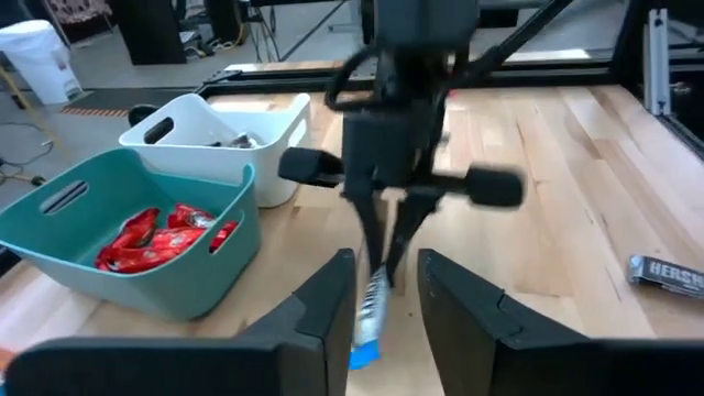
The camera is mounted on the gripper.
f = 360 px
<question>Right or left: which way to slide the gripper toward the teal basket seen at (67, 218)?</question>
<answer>left</answer>
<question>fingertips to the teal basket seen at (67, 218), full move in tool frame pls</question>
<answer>29.5 centimeters to the left, 7.9 centimeters down, 22.4 centimeters forward.</answer>
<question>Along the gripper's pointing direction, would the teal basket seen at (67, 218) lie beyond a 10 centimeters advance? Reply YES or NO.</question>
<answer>YES.</answer>
